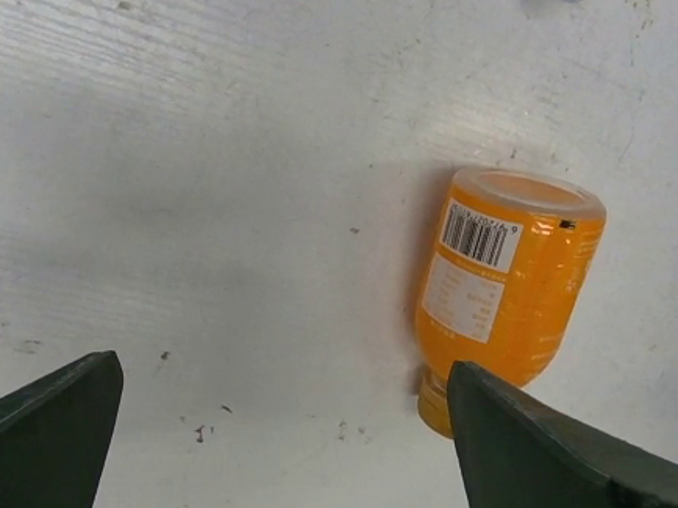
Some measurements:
the spot at <344, 252> distance from lens:
27.2 cm.
the spot at <541, 416> distance from the orange bottle at <508, 286>:
13.5 cm.
dist the spot at <92, 119> to the spot at <142, 203>:
3.5 cm.
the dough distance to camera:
No dough visible.
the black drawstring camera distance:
Black drawstring not visible.
